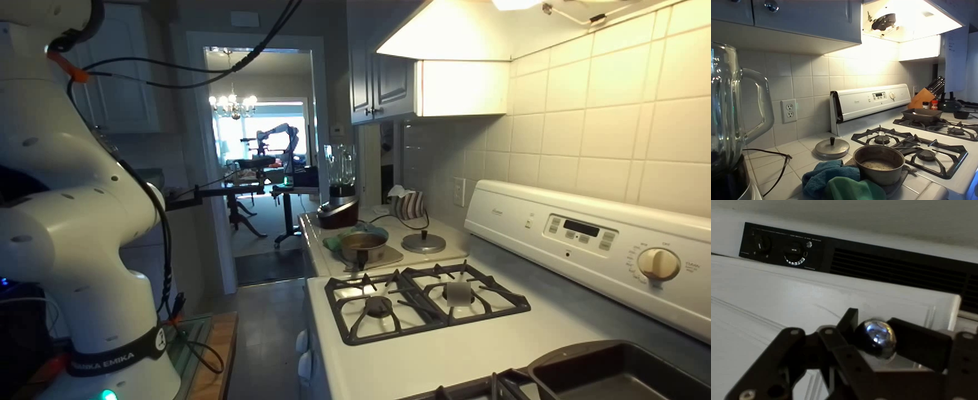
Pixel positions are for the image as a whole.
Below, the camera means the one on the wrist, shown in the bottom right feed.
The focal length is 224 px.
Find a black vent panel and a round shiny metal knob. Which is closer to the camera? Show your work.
Black vent panel: at (897, 268), depth ≈ 25.8 cm
Round shiny metal knob: at (879, 338), depth ≈ 14.1 cm
Comparison: 14.1 < 25.8
Closer: round shiny metal knob
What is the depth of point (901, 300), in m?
0.170
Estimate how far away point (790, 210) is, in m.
0.287
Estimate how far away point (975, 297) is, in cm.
23.2
